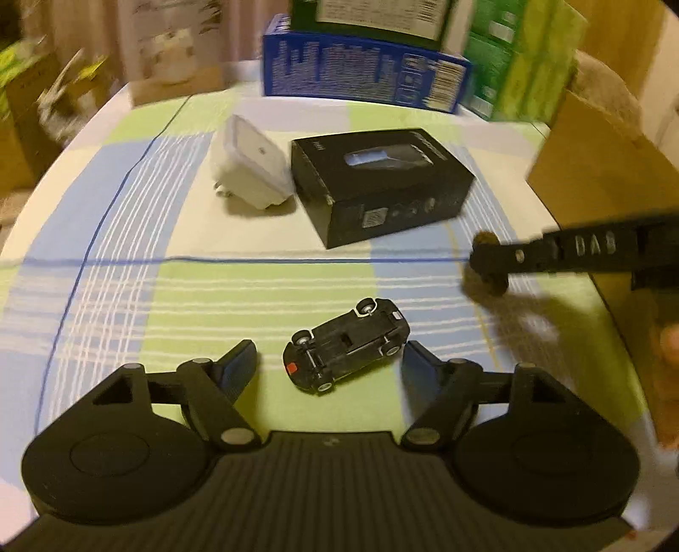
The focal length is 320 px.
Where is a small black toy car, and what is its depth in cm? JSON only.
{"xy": [343, 345], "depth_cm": 14.4}
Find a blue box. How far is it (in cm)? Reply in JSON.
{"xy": [302, 64], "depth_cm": 33.2}
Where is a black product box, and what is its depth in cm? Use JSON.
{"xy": [376, 183], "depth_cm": 20.0}
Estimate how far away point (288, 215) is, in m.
0.234
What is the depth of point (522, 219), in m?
0.272
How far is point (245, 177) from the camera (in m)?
0.198
